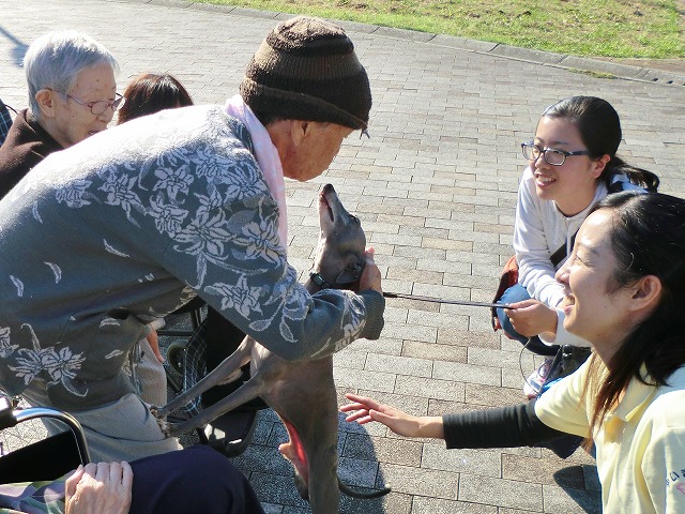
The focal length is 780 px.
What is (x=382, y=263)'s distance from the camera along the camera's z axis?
520 centimetres

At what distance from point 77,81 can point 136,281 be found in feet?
5.20

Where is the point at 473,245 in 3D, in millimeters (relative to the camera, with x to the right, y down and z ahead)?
(936, -80, 5531)

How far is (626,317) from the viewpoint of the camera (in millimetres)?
2047

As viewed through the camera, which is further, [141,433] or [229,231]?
[141,433]

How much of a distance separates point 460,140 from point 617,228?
5.75 meters

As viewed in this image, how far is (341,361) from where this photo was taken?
416cm

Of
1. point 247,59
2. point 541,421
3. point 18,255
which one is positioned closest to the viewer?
point 18,255

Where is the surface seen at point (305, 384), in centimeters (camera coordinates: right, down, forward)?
(-13, 44, 269)

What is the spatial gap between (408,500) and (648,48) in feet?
33.2

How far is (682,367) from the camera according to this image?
1.92 m

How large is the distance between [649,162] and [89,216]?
6422mm

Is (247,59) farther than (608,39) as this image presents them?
No

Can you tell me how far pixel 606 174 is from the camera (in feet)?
11.0

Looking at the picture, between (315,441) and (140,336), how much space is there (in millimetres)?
802

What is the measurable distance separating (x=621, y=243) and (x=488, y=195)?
4.42 m

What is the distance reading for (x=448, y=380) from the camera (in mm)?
4027

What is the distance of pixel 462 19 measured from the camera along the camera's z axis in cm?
1277

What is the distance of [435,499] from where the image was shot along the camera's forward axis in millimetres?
3223

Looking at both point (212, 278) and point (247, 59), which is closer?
point (212, 278)

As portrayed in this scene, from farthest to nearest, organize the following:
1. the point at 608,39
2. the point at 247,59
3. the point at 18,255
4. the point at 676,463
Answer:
1. the point at 608,39
2. the point at 247,59
3. the point at 18,255
4. the point at 676,463

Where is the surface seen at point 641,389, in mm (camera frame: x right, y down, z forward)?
(761, 336, 1973)

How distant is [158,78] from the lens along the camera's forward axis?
3900 millimetres
